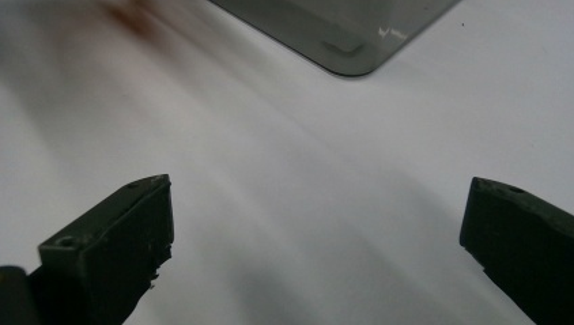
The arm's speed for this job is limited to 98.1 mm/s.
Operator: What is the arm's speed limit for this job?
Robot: The arm's speed limit is 98.1 mm/s.
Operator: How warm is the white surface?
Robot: Can't tell from the photo.
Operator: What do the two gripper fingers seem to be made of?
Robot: They seem to be made of black rubber or plastic.
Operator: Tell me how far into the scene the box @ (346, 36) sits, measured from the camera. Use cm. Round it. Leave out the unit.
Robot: 20
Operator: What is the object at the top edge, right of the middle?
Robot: It looks like a smoky grey, see-through box or tray with a rounded corner.
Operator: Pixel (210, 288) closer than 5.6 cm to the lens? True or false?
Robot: false
